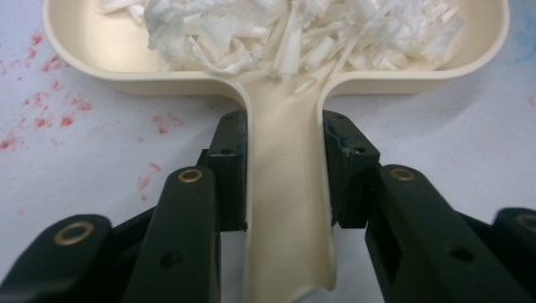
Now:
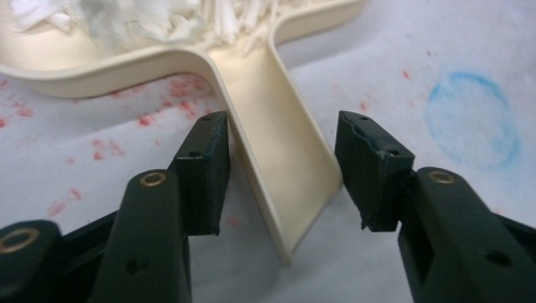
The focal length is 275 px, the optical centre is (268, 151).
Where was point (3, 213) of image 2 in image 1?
[101, 196]
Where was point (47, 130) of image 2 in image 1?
[110, 118]
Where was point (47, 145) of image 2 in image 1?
[115, 131]
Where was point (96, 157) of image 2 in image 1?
[161, 131]
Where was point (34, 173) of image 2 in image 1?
[113, 157]
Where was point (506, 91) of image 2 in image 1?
out of view
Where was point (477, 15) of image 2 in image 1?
out of view
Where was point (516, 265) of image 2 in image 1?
on the gripper
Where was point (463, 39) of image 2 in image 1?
out of view
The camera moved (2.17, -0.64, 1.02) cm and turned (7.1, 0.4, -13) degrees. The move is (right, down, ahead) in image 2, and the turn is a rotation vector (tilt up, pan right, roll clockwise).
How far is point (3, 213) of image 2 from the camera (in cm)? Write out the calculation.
In image 1: (101, 196)
Lens distortion: small
Corrected for the turn = (101, 196) rotated by (-7.1, -0.4, 13) degrees = (85, 191)
Parallax in x = 85 - 3 = 82 px
Pixels from centre = 85 - 268 = -183 px
Depth = (focal length · move right - pixels from centre · move ahead) / parallax = (275 · 2.17 - (-183) · 1.02) / 82 = (596.75 - (-186.66)) / 82 = 783.41 / 82 = 9.6 cm
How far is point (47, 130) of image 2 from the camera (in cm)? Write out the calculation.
In image 1: (110, 118)
Lens distortion: small
Corrected for the turn = (110, 118) rotated by (-7.1, -0.4, 13) degrees = (117, 117)
Parallax in x = 117 - 47 = 70 px
Pixels from centre = 117 - 268 = -151 px
Depth = (focal length · move right - pixels from centre · move ahead) / parallax = (275 · 2.17 - (-151) · 1.02) / 70 = (596.75 - (-154.02)) / 70 = 750.77 / 70 = 10.7 cm
